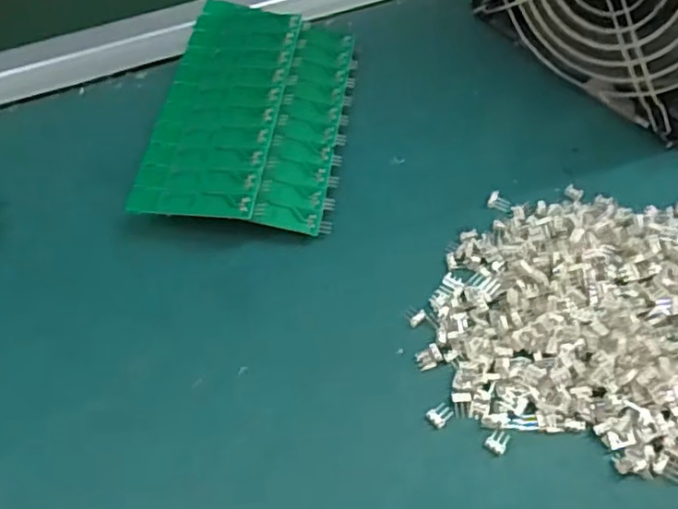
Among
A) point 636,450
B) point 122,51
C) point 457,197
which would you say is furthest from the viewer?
point 122,51

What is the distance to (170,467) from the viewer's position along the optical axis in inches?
9.86

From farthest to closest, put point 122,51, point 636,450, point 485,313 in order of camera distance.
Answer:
point 122,51 → point 485,313 → point 636,450

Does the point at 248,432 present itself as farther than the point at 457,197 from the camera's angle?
No

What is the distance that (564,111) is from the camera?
1.132ft

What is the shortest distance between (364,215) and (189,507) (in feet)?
0.51

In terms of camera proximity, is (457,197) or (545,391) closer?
(545,391)

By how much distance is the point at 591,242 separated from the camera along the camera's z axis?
287 millimetres

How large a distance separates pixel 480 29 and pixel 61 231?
0.27 metres

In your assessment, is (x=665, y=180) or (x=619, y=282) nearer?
(x=619, y=282)

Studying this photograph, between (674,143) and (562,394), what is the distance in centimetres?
15.5

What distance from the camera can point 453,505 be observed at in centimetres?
24.5

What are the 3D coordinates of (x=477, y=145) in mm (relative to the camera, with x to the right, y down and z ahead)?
(73, -58, 336)

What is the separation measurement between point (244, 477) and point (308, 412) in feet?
0.12

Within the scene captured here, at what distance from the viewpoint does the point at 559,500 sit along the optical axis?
0.799 feet

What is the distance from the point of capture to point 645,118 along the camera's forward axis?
1.108ft

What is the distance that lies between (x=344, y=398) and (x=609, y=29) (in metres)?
0.22

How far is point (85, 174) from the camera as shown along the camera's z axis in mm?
333

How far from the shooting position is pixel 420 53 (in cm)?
37.0

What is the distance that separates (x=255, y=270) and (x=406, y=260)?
7.3 cm

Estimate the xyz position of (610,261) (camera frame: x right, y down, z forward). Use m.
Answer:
(0.123, 0.003, 0.290)

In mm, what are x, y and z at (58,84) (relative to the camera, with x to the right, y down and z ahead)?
(-168, -102, 365)

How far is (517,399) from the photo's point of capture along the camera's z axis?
0.26 meters
